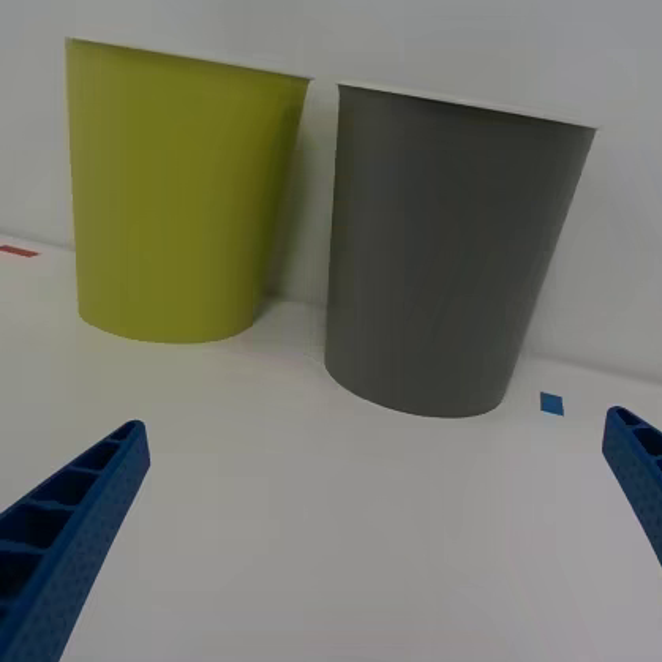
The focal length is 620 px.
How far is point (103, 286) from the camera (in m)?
0.500
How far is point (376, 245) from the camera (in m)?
0.439
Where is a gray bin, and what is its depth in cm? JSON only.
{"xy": [441, 245], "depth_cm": 42.2}
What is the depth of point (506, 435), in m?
0.458
